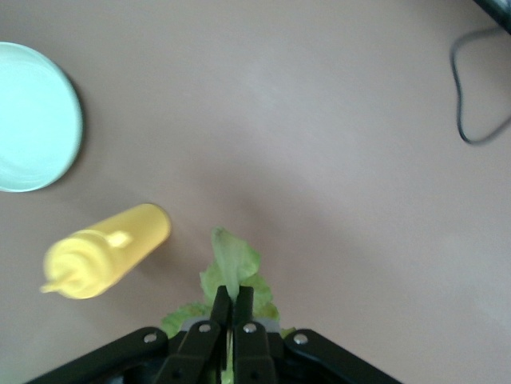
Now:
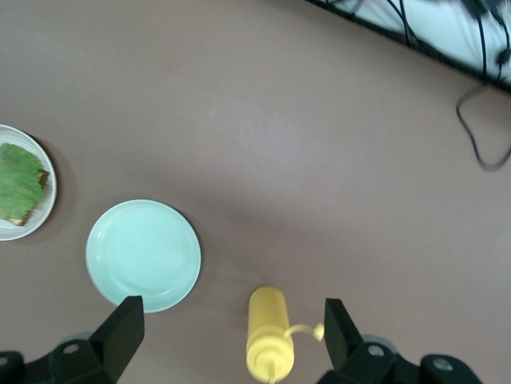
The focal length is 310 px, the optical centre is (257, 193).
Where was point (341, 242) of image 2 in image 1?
[256, 179]
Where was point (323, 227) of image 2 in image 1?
[240, 154]
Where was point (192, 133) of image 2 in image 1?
out of view
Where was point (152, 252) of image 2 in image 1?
[29, 122]
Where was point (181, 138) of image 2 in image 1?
out of view
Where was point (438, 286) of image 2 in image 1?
[359, 269]
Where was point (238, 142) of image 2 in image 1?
[165, 14]
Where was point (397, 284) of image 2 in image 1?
[309, 252]
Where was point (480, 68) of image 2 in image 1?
[504, 2]
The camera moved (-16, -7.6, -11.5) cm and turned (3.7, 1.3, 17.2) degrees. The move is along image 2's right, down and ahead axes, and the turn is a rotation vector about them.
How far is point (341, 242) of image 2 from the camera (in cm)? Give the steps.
Match in image 1: (256, 179)
Lens distortion: small
Corrected for the turn = (256, 179) rotated by (-3.7, -1.3, -17.2) degrees = (248, 201)
Shift in x = 248 - 341 = -93 px
Pixels from centre = 248 - 257 = -9 px
Depth = (focal length · move right - pixels from centre · move ahead) / shift = (310 · (-16) - (-9) · (-11.5)) / (-93) = (-4960 - 103.5) / (-93) = -5063.5 / (-93) = 54.4 cm
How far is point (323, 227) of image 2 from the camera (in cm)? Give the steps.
Match in image 1: (240, 154)
Lens distortion: small
Corrected for the turn = (240, 154) rotated by (-3.7, -1.3, -17.2) degrees = (225, 182)
Shift in x = 225 - 323 = -98 px
Pixels from centre = 225 - 257 = -32 px
Depth = (focal length · move right - pixels from centre · move ahead) / shift = (310 · (-16) - (-32) · (-11.5)) / (-98) = (-4960 - 368) / (-98) = -5328 / (-98) = 54.4 cm
